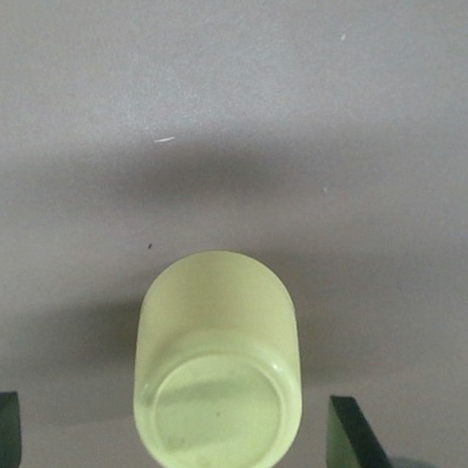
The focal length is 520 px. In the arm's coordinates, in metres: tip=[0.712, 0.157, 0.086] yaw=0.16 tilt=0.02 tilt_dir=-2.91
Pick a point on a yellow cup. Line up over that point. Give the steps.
Yellow cup: pixel (216, 368)
Going straight down, the gripper lands at: (180, 402)
Error right in the picture ~ 0.011 m
Error up in the picture ~ 0.011 m
Picture right, in the arm's axes = (cos(yaw), sin(yaw)) = (cos(0.16), sin(0.16)) = (0.987, 0.159)
Picture up, in the arm's axes = (-sin(yaw), cos(yaw)) = (-0.159, 0.987)
Move = error right * picture right + error up * picture up = 0.011 * (0.987, 0.159) + 0.011 * (-0.159, 0.987) = (0.009, 0.013) m
Target = tip + move = (0.712, 0.157) + (0.009, 0.013) = (0.721, 0.170) m
Length of the move = sqrt(0.009**2 + 0.013**2) = 0.016 m
Lined up before moving (within 0.02 m)? 0.016 < 0.02, so yes
